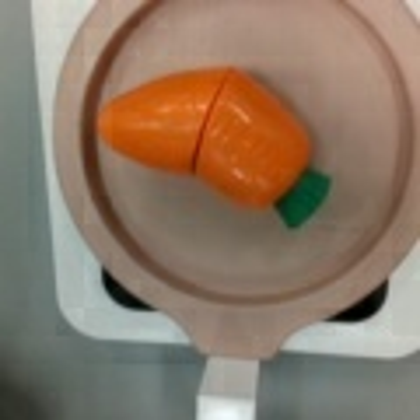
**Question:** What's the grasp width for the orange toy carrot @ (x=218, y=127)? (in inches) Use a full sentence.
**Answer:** The orange toy carrot @ (x=218, y=127) measures 1.3 in across.

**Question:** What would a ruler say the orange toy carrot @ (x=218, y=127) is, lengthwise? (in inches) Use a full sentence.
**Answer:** End to end, the orange toy carrot @ (x=218, y=127) spans about 2.3 in.

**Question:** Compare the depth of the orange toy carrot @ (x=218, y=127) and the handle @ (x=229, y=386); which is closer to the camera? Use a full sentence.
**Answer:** Between the orange toy carrot @ (x=218, y=127) and the handle @ (x=229, y=386), the one that comes first in depth is the orange toy carrot.

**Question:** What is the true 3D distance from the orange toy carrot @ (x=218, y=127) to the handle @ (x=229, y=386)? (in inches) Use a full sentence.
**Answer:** distance from the orange toy carrot @ (x=218, y=127) to the handle @ (x=229, y=386) is roughly 3.5 in

